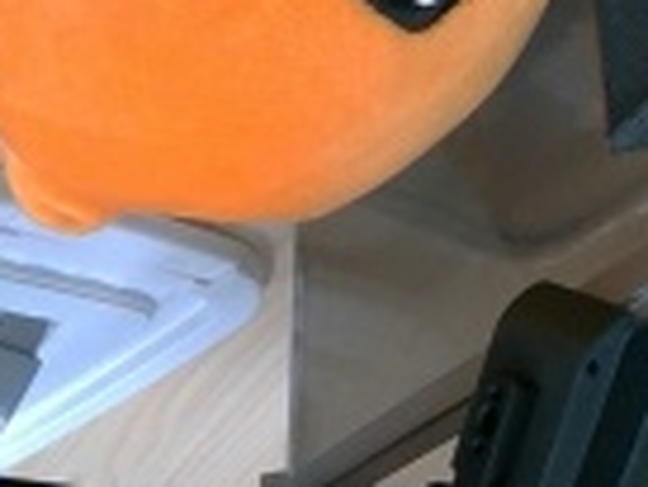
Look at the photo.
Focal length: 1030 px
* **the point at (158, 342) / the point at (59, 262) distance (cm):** 8.4
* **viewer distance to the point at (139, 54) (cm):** 15.5
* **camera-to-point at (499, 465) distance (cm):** 18.7
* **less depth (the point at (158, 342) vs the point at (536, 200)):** point at (536, 200)
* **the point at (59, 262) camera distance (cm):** 33.9
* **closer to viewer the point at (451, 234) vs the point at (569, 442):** point at (569, 442)
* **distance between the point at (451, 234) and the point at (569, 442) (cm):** 8.3
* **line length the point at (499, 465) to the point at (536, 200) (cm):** 7.0
